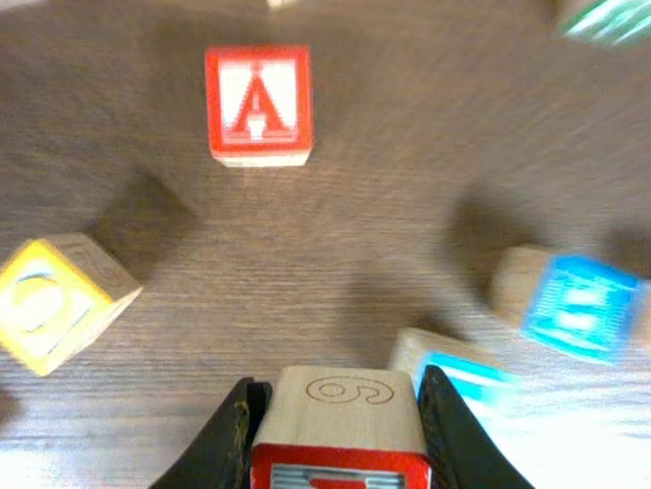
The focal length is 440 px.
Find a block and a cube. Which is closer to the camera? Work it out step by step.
Block: pixel (63, 290), depth ≈ 13.3 cm
Cube: pixel (339, 439), depth ≈ 7.4 cm
Depths: 7.4 < 13.3
Closer to the camera: cube
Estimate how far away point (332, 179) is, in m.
0.168
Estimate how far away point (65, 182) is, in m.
0.160
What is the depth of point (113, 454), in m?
0.169
